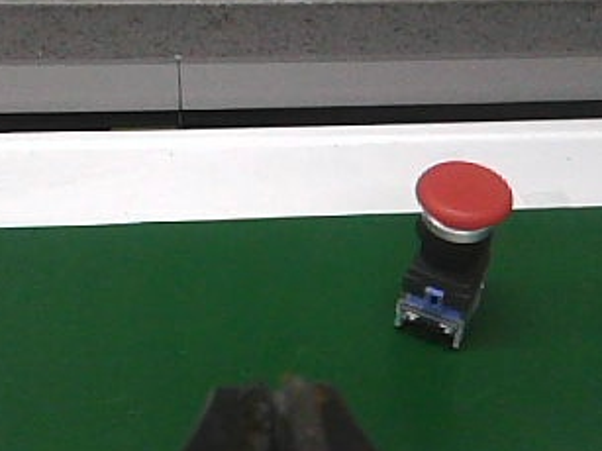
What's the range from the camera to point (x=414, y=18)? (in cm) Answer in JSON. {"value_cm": 59.1}
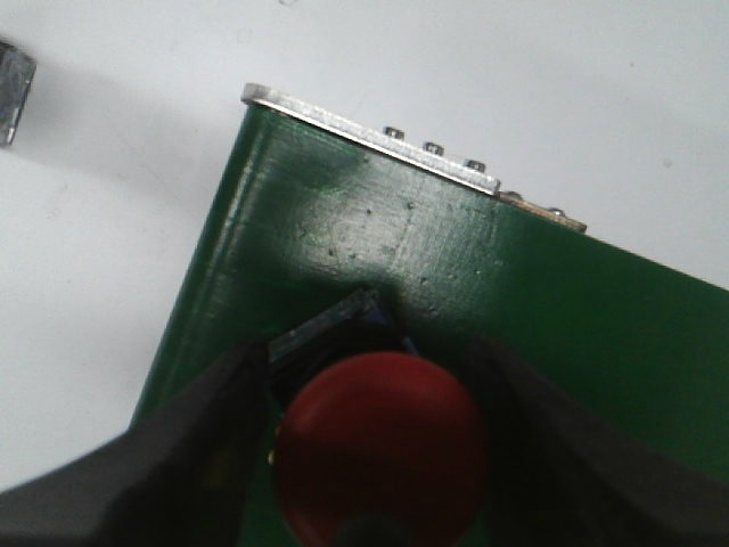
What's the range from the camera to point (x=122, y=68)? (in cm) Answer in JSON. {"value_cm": 22.0}
